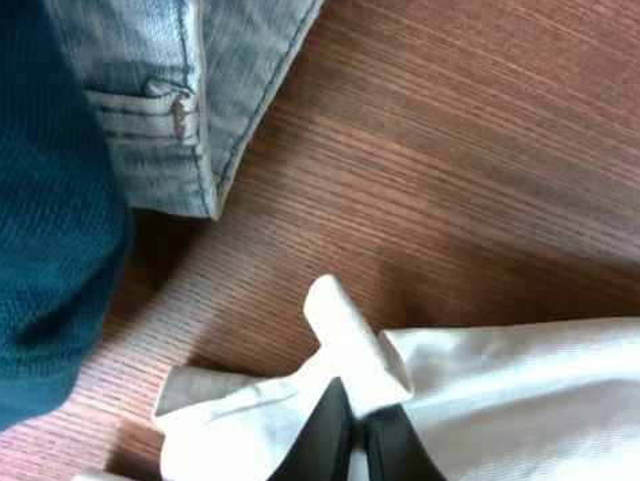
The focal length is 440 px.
Question: How far is the spot at (528, 296) from me, looking through this camera? Give it in cm. Tell me briefly.
Answer: Looks like 14.4 cm.

Question: How far is the spot at (298, 386) from me, looking through this camera? Give it in cm. Tell me briefly.
Answer: Looks like 14.8 cm.

Question: How far is the spot at (494, 267) from me, looking through this camera? Give it in cm. Tell me briefly.
Answer: Looks like 14.3 cm.

Question: How far is the spot at (504, 122) from me, looking through this camera? Give it in cm. Tell me briefly.
Answer: Looks like 13.3 cm.

Question: How far is the spot at (96, 354) from me, looking through this camera? Give it in cm. Tell me briefly.
Answer: Looks like 15.7 cm.

Question: How far is the spot at (213, 190) from me, looking through this camera? Give it in cm. Tell me briefly.
Answer: Looks like 11.0 cm.

Question: is the spot at (537, 98) closer than 30 cm to the camera
Return a boolean.
Answer: true

